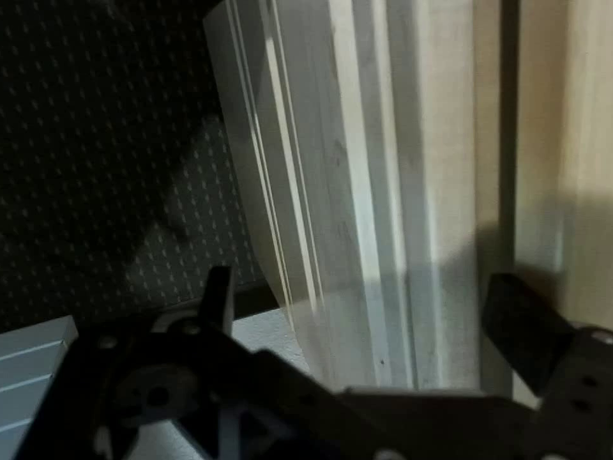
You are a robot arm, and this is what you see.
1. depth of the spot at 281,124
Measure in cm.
35.3 cm
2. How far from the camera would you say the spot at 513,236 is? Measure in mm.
164 mm
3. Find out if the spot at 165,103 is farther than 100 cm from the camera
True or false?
false
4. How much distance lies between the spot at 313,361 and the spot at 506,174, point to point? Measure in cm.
36.6 cm
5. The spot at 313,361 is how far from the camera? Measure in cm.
48.9 cm
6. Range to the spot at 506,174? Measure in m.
0.164 m
